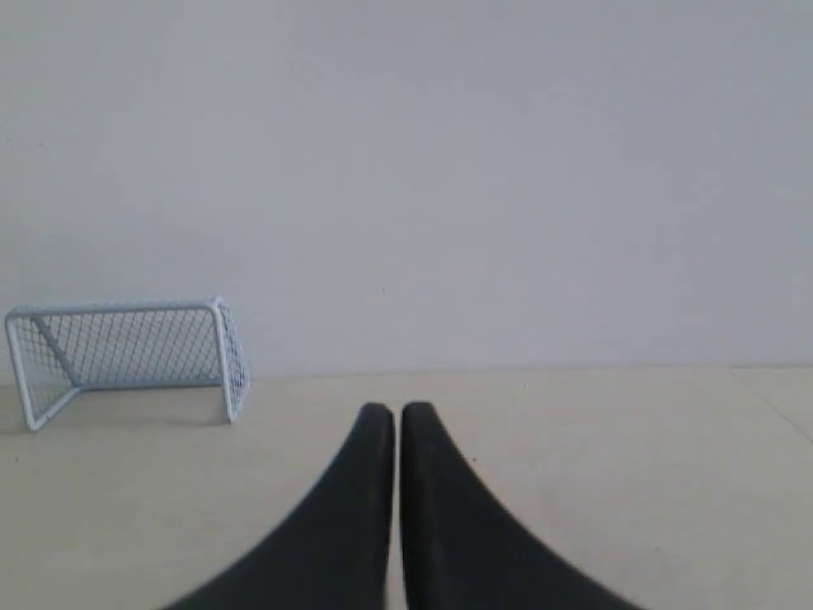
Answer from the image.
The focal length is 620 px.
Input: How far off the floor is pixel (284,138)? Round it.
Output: About 0.27 metres
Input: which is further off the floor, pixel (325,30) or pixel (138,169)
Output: Pixel (325,30)
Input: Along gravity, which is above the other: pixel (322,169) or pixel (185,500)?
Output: Pixel (322,169)
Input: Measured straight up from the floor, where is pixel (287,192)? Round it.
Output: About 0.21 metres
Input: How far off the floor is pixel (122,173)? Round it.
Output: About 0.24 metres
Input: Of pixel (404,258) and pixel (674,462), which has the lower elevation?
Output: Pixel (674,462)
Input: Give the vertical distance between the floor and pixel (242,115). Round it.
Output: About 0.29 metres
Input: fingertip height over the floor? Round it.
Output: About 0.25 metres
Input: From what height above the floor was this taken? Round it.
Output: About 0.31 metres
